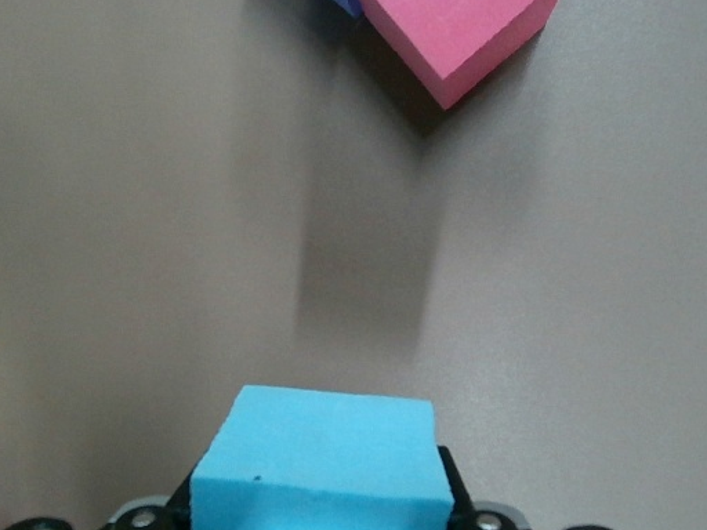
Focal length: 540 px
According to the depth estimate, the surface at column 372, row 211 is 27 cm from the camera.
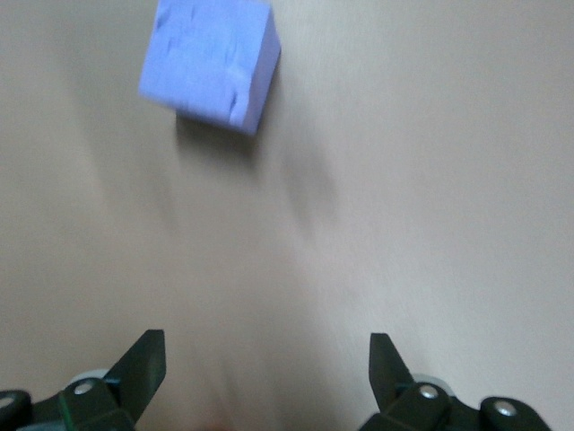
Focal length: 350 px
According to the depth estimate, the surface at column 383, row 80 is 24 cm from the camera.
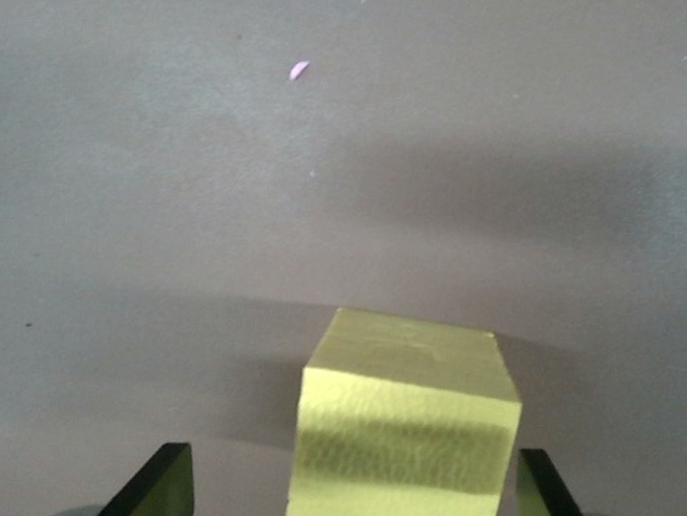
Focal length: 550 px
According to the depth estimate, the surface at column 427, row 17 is 19 cm from the camera.
